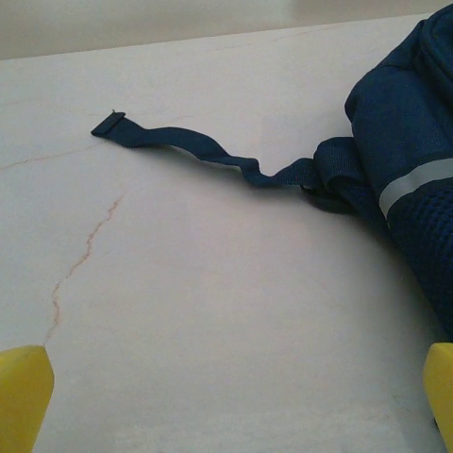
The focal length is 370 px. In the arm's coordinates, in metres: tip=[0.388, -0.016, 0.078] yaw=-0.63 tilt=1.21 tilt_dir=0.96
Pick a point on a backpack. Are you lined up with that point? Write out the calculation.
Backpack: pixel (434, 165)
Going straight down, the gripper lands at: (247, 429)
Gap right in the picture: about 0.080 m
Gap up in the picture: about 0.081 m
Picture right, in the arm's axes = (cos(yaw), sin(yaw)) = (cos(-0.63), sin(-0.63)) = (0.808, -0.589)
Picture up, in the arm's axes = (-sin(yaw), cos(yaw)) = (0.589, 0.808)
Move = gap right * picture right + gap up * picture up = 0.080 * (0.808, -0.589) + 0.081 * (0.589, 0.808) = (0.112, 0.018) m
Target = tip + move = (0.388, -0.016) + (0.112, 0.018) = (0.500, 0.002) m
Length of the move = sqrt(0.112^2 + 0.018^2) = 0.113 m
Lined up (within 0.02 m)? 0.113 >= 0.02, so no
